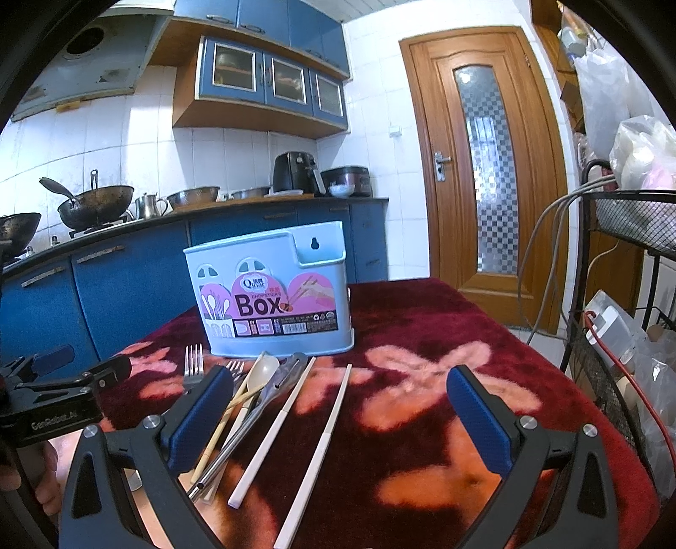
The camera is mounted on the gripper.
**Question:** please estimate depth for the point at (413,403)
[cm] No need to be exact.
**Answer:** About 18cm.

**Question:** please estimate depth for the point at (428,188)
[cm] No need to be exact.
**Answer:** About 141cm.

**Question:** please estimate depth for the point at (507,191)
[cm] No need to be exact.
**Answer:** About 115cm.

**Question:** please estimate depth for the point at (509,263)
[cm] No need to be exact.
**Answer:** About 127cm.

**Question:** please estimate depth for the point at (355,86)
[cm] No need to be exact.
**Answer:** About 141cm.

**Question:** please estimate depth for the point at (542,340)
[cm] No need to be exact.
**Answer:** About 114cm.

